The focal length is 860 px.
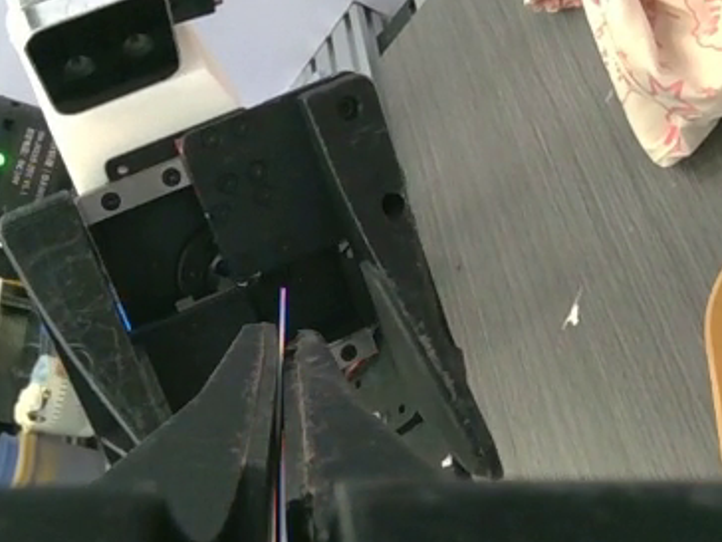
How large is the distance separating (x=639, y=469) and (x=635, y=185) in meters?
0.140

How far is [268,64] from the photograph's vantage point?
2.698 ft

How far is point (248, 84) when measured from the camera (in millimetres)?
841

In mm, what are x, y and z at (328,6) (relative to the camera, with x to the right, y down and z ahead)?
(-31, -243, 779)

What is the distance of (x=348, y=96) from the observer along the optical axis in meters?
0.253

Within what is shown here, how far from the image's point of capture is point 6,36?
0.744 m

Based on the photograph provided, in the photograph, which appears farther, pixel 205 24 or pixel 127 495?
pixel 205 24

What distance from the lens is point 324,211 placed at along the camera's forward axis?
0.860 ft

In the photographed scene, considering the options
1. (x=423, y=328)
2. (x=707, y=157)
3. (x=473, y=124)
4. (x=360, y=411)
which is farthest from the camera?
(x=473, y=124)

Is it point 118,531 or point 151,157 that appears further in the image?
point 151,157

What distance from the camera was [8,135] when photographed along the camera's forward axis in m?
0.316

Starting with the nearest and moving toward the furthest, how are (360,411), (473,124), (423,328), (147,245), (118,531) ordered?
1. (118,531)
2. (360,411)
3. (423,328)
4. (147,245)
5. (473,124)

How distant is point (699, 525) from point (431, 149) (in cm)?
58.5

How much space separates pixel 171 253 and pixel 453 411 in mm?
100

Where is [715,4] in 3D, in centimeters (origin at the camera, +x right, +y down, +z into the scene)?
(15.2, -11.5, 37.7)

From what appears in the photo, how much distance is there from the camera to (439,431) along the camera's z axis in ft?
0.781

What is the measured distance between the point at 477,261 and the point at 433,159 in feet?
0.332

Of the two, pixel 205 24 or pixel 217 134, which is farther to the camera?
pixel 205 24

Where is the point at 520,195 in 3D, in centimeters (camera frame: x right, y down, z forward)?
(9.3, -4.5, 51.6)

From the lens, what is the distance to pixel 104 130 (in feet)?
0.851

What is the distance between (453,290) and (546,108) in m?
0.125

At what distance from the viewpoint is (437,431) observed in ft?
0.788

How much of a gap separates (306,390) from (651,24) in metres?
0.340
